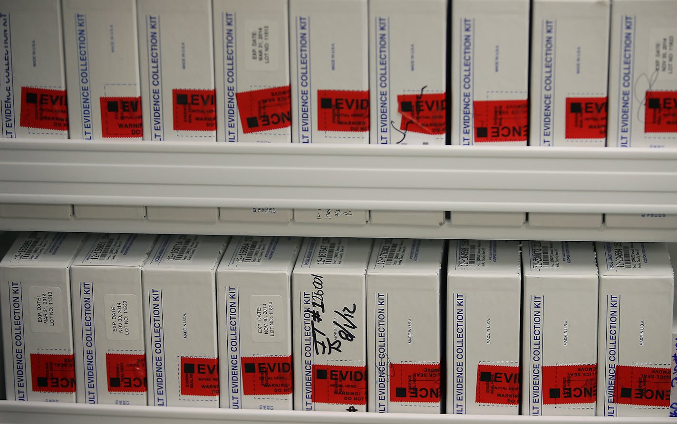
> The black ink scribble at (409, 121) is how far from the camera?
99 centimeters
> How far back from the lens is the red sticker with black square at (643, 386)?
102 centimeters
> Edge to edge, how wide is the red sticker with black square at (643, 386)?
3 centimeters
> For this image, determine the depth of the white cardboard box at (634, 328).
101 centimeters
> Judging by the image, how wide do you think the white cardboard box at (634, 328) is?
6 centimeters
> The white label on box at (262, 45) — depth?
99 centimeters
